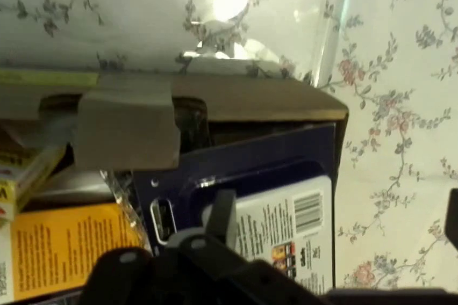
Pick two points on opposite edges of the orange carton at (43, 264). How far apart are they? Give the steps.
Actual size ~ 4.6 cm
Opposite edges: (35, 211), (48, 294)
Apparent size = sqrt((48 - 35)**2 + (294 - 211)**2) = 84 px
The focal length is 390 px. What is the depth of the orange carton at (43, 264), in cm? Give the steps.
Distance = focal length * actual size / apparent size = 390 * 4.6 / 84 = 21.4 cm
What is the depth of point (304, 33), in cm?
33.1
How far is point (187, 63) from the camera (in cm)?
31.1
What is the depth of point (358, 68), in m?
0.36
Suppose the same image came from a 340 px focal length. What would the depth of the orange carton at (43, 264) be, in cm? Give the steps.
Distance = focal length * actual size / apparent size = 340 * 4.6 / 84 = 18.6 cm
